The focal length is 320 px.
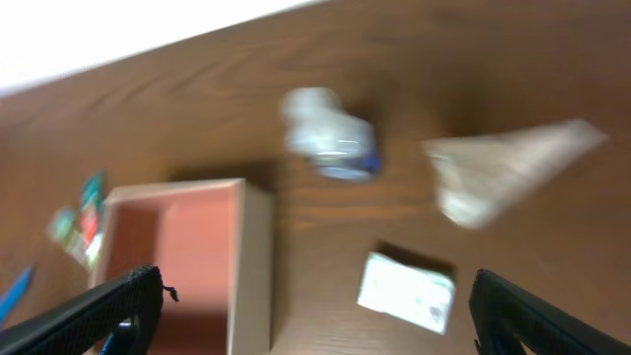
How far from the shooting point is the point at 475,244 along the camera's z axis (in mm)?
344

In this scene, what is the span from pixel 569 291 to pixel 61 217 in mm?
720

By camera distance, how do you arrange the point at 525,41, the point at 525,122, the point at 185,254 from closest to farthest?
the point at 525,122 < the point at 525,41 < the point at 185,254

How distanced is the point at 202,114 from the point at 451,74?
14.50 inches

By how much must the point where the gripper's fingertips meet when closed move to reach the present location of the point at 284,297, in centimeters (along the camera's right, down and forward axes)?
(-3.4, 11.4, 29.7)

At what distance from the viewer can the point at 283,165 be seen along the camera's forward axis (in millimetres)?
441

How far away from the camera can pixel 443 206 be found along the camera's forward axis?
0.364m

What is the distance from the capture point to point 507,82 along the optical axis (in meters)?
0.378

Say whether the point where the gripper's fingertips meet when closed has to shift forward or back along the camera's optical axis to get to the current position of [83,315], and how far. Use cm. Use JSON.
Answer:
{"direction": "back", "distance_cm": 2.7}

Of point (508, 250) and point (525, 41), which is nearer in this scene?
point (508, 250)

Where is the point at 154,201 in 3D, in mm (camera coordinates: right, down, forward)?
(-209, 34, 420)

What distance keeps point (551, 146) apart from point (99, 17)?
62.9 centimetres

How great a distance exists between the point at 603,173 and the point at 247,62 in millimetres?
477

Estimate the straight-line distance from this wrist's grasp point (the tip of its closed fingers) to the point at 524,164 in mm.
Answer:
150

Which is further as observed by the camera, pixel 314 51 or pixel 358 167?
pixel 314 51

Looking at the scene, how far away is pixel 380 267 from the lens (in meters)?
0.338

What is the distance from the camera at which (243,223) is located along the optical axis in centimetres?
34.8

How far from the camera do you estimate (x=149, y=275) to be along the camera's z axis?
0.294 ft

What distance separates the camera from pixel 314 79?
0.463 meters

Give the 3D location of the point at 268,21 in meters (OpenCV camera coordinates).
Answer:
(-0.072, -0.252, 0.520)

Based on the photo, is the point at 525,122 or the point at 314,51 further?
the point at 314,51

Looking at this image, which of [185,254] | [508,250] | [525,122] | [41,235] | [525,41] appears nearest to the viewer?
[508,250]

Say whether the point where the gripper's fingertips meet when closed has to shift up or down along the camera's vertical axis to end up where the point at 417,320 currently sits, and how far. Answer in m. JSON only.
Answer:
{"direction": "down", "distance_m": 0.109}

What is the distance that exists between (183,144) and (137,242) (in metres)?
0.161

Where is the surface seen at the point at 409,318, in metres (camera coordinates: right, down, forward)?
(0.097, 0.142, 0.319)

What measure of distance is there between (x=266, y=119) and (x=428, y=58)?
23.6 cm

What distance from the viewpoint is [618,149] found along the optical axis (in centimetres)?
32.6
